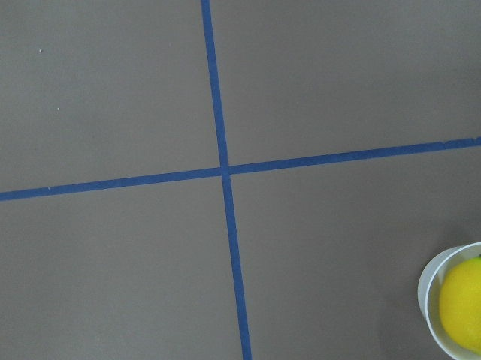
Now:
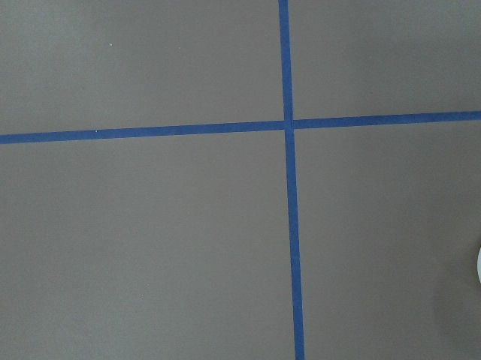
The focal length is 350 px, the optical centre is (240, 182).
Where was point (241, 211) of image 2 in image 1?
[186, 256]
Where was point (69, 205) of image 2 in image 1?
[27, 259]
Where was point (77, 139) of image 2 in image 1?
[31, 197]
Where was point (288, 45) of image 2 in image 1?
[219, 96]
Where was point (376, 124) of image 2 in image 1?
[307, 164]
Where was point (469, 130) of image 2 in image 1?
[398, 164]
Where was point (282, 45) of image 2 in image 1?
[214, 97]
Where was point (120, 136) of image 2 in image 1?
[70, 192]
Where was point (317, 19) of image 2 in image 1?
[245, 71]
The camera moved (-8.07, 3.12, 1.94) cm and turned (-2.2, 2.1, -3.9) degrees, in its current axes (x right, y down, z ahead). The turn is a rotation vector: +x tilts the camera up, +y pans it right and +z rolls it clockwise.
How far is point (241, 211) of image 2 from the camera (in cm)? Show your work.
Match in image 1: (186, 256)
Lens distortion: small
Without the rotation = (186, 256) rotated by (2.2, -2.1, 3.9) degrees = (169, 238)
Disparity in x = 169 − 241 = -72 px
Pixels from centre = 169 − 240 = -71 px
Depth = (focal length × move right − pixels from centre × move ahead) / disparity = (350 × (-8.07) − (-71) × 1.94) / (-72) = (-2824.5 − (-137.74)) / (-72) = -2686.76 / (-72) = 37.3 cm
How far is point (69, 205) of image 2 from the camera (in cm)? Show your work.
Match in image 1: (27, 259)
Lens distortion: small
Without the rotation = (27, 259) rotated by (2.2, -2.1, 3.9) degrees = (6, 231)
Disparity in x = 6 − 69 = -63 px
Pixels from centre = 6 − 240 = -234 px
Depth = (focal length × move right − pixels from centre × move ahead) / disparity = (350 × (-8.07) − (-234) × 1.94) / (-63) = (-2824.5 − (-453.96)) / (-63) = -2370.54 / (-63) = 37.6 cm
